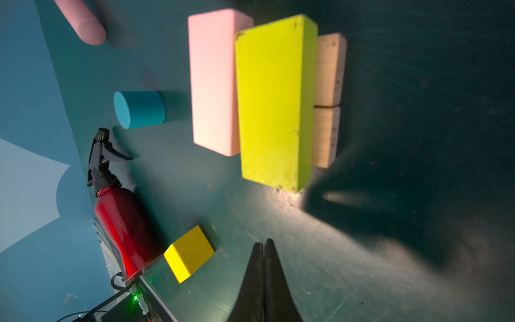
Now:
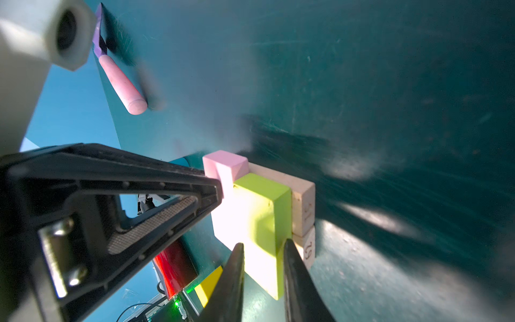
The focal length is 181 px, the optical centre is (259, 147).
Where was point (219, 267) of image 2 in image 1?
[196, 227]
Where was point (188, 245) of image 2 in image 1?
[155, 215]
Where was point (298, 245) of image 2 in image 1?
[324, 122]
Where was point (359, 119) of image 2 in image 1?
out of view
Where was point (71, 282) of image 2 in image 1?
out of view
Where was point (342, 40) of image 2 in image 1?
out of view
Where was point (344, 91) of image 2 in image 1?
out of view
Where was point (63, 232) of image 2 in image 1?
out of view
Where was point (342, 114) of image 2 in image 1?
out of view
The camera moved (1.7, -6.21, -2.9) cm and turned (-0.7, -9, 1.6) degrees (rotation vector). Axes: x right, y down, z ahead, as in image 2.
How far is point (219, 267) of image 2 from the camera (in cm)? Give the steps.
Match in image 1: (196, 227)
Lens distortion: small, but non-square pixels can throw off triangulation
Depth by eye ≈ 21.8 cm
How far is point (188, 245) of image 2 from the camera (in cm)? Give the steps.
Match in image 1: (155, 215)
Lens distortion: small, but non-square pixels can throw off triangulation
Depth by eye ≈ 29.5 cm
